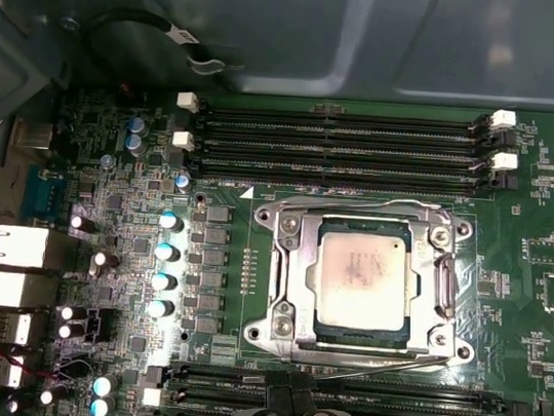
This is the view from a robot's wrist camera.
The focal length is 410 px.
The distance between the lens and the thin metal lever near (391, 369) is 7.0 inches.
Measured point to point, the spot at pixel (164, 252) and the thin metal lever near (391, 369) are 4.5 inches apart.
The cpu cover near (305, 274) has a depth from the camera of 7.3 inches.
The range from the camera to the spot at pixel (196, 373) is 7.0 inches.
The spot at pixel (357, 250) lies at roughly 7.3 inches from the camera.
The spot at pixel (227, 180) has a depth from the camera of 7.9 inches.
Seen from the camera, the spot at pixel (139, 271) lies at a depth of 7.6 inches.
